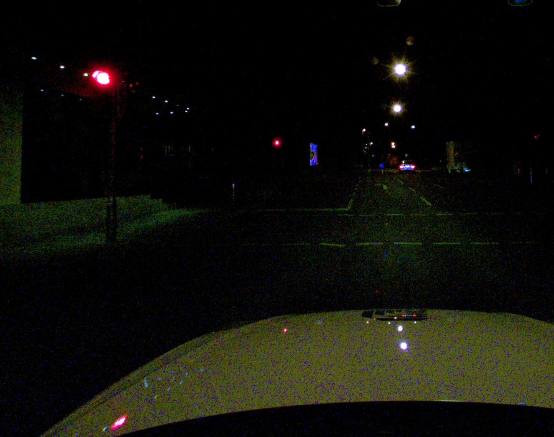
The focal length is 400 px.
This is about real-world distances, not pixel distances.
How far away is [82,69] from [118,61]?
1985mm

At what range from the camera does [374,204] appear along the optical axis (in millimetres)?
13532

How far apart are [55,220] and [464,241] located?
8.07 metres

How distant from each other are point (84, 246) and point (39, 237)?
50.7 inches

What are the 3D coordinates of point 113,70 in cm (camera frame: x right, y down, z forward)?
(-311, -292, 883)

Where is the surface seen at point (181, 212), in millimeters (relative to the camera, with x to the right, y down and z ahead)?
(-2513, -213, 12663)

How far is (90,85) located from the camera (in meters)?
9.75

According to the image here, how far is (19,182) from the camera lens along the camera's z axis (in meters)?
8.81

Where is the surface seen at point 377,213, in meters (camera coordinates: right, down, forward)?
(2.85, -0.07, 11.27)

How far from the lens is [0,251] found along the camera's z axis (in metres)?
8.32

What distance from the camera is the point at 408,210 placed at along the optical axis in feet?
38.6

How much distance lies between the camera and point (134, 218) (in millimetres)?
11786

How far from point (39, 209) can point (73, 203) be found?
831 millimetres

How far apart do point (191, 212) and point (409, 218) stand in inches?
248

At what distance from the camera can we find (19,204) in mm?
8888

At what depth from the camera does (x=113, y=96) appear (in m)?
8.49

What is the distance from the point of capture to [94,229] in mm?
10238
